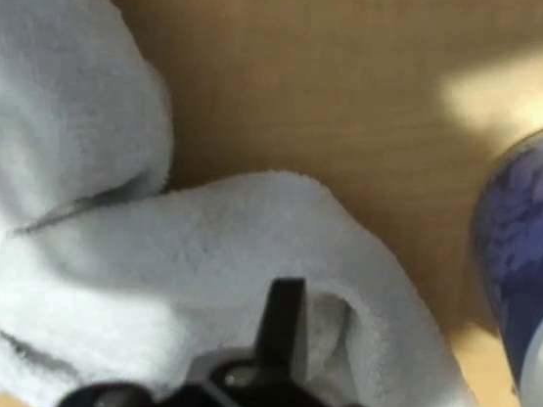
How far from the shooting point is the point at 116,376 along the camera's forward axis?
0.725ft

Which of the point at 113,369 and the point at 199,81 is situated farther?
the point at 199,81

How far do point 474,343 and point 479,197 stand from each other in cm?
6.6

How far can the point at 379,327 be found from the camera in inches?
8.74

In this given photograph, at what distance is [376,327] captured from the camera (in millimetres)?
222

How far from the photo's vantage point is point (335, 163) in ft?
0.834

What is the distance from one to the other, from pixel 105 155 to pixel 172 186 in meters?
0.050

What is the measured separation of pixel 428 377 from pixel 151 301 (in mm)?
97

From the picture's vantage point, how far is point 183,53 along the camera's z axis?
24.2 cm

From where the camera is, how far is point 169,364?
0.218 metres

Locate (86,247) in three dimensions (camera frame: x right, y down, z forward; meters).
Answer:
(-0.054, 0.013, 0.221)

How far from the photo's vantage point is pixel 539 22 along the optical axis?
0.745 ft

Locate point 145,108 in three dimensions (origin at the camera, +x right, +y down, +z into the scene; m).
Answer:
(-0.036, -0.028, 0.218)

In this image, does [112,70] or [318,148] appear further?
[318,148]

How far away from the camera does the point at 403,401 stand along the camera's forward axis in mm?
236

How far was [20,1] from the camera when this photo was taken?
0.203 m

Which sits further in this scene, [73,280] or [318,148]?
[318,148]

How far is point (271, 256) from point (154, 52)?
0.267 ft

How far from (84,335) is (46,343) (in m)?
0.014

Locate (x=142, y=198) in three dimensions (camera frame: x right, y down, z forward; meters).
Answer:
(-0.040, -0.002, 0.232)

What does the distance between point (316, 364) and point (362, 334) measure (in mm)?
22
